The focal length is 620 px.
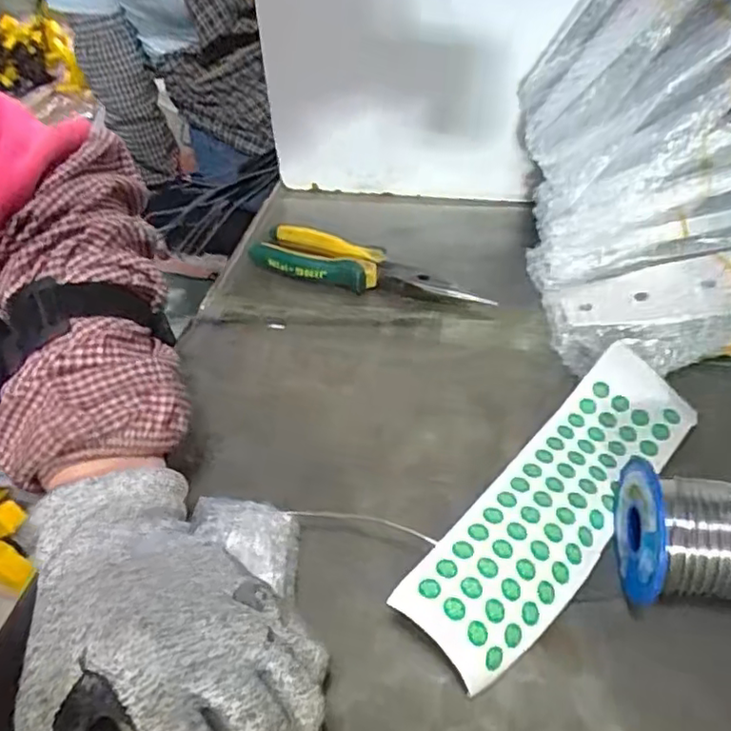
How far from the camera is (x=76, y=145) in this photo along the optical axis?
0.335 m

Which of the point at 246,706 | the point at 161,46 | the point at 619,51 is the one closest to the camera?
the point at 246,706

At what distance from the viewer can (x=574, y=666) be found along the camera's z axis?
0.892ft

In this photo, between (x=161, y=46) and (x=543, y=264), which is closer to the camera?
(x=543, y=264)

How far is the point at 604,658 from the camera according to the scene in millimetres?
275

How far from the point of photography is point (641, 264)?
16.59 inches

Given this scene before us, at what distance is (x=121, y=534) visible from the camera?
0.855 ft

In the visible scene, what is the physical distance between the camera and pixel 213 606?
225 millimetres

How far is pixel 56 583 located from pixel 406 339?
26.1 cm

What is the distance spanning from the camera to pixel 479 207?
56.4 centimetres

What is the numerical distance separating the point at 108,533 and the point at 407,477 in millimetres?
158

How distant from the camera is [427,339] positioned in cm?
42.8

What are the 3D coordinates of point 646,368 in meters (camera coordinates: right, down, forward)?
(0.170, 0.002, 0.375)

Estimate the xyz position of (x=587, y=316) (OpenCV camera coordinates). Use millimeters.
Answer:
(142, -31, 394)

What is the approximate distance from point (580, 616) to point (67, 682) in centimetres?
21.1

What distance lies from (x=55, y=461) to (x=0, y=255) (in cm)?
11.9

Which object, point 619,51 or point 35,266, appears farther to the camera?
point 619,51

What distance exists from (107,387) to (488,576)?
193 millimetres

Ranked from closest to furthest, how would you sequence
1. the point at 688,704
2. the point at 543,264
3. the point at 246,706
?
the point at 246,706, the point at 688,704, the point at 543,264

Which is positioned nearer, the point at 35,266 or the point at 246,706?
the point at 246,706

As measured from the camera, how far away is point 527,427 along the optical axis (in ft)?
1.189

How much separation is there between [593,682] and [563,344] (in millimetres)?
207

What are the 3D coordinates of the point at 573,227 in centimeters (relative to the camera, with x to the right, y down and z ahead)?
(14.6, -9.7, 43.1)
